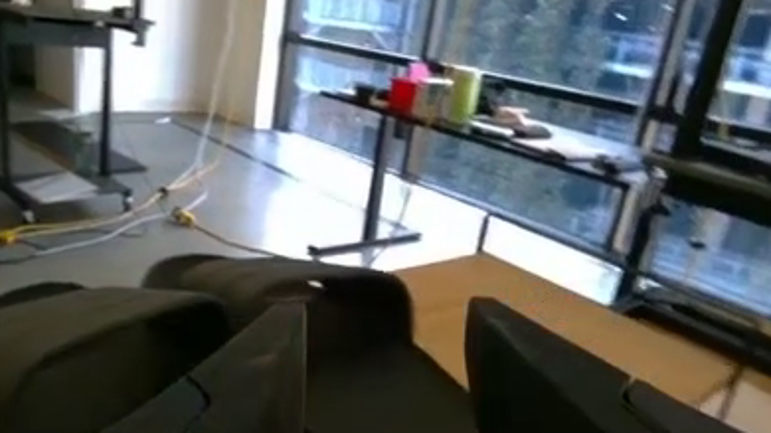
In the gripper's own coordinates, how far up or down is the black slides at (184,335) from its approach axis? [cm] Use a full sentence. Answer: The up/down offset of the black slides at (184,335) from the tool axis, in the gripper's own frame, is 6 cm down.
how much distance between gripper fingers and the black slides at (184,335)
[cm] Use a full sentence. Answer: The distance separating the black slides at (184,335) from the fingertips is 14 cm.
